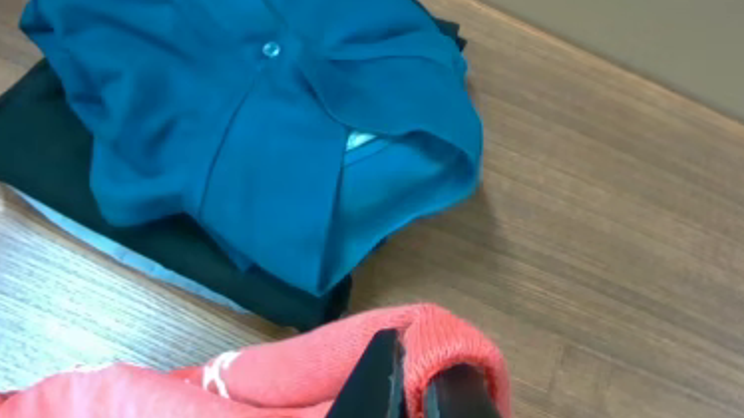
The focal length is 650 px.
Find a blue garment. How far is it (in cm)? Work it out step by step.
Position in the image: (235, 44)
Edges: (93, 192), (415, 6)
Apparent span = √((415 − 93)² + (192 − 6)²) = 372 px
Actual span ≈ 23.8 cm
Depth = focal length × actual span / apparent span = 650 × 23.8 / 372 = 41.6 cm
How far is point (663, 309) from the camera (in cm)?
49.0
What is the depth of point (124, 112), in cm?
36.5
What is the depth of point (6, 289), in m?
0.397
